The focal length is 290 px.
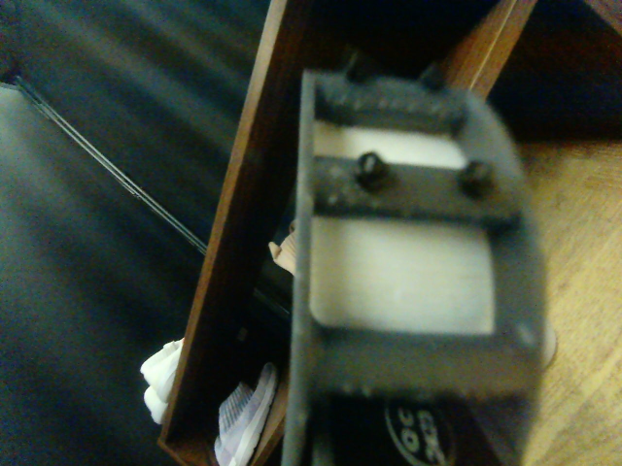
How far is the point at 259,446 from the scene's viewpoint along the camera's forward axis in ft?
0.910

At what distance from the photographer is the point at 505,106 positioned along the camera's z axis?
253 mm

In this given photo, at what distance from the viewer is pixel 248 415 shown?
0.967ft

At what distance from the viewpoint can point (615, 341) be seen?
135 millimetres

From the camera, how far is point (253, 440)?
0.282 m

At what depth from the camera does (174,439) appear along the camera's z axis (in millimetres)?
328

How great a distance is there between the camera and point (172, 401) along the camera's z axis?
0.295 meters

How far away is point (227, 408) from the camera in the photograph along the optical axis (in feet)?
1.023

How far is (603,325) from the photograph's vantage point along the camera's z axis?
0.144 meters

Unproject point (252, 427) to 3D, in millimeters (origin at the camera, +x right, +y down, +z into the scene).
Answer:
(-44, 226, 287)
